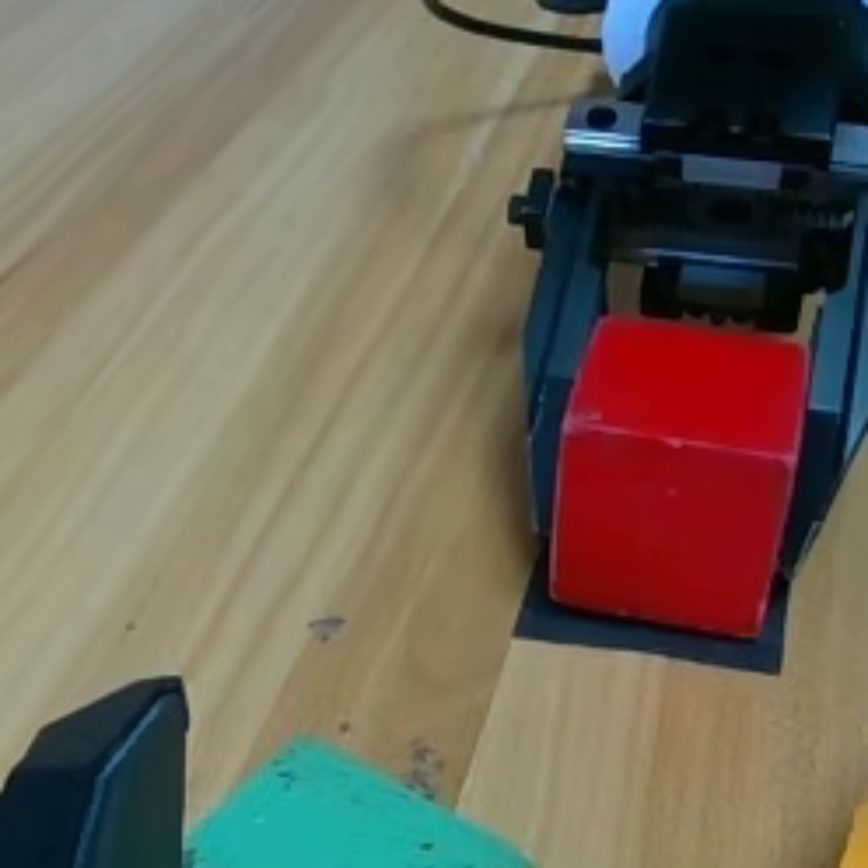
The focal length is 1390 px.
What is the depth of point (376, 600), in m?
0.268
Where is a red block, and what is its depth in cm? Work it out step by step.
Location: (680, 435)
Opposite edges: (649, 618), (702, 325)
Span in pixels = sqrt((702 - 649)**2 + (618 - 325)**2) = 298 px
Physical span ~ 5.4 cm
Depth = focal length * physical span / span in pixels = 1390 * 5.4 / 298 = 25.2 cm
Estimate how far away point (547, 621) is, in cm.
26.1
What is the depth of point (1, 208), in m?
0.403
